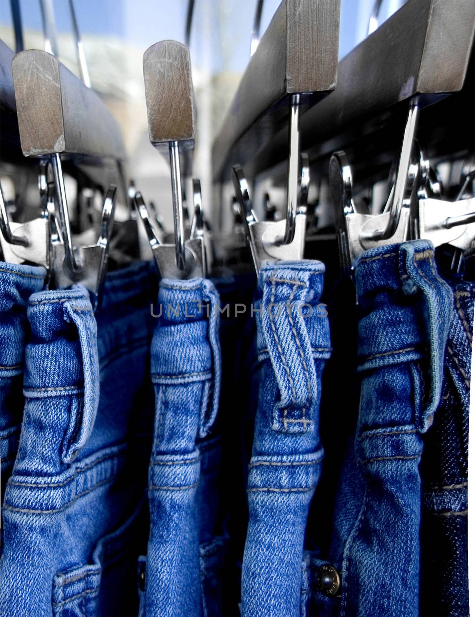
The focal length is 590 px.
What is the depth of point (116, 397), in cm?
26.3
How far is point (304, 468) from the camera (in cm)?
21.6
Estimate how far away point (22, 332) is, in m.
0.229
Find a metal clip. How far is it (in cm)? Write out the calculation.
Location: (86, 253)
Opposite edges: (64, 287), (116, 187)
Apparent span = sqrt((116 - 64)^2 + (287 - 187)^2) = 113 px
Actual span ≈ 4.8 cm
Distance = focal length * actual span / apparent span = 590 * 4.8 / 113 = 25.1 cm
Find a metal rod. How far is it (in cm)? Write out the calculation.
Location: (293, 169)
Opposite edges: (288, 243), (296, 94)
Apparent span = sqrt((296 - 288)^2 + (243 - 94)^2) = 149 px
Actual span ≈ 5.8 cm
Distance = focal length * actual span / apparent span = 590 * 5.8 / 149 = 23.0 cm
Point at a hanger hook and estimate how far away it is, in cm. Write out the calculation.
Location: (177, 204)
Opposite edges: (173, 141), (181, 270)
Apparent span = sqrt((181 - 173)^2 + (270 - 141)^2) = 129 px
Actual span ≈ 4.9 cm
Distance = focal length * actual span / apparent span = 590 * 4.9 / 129 = 22.4 cm
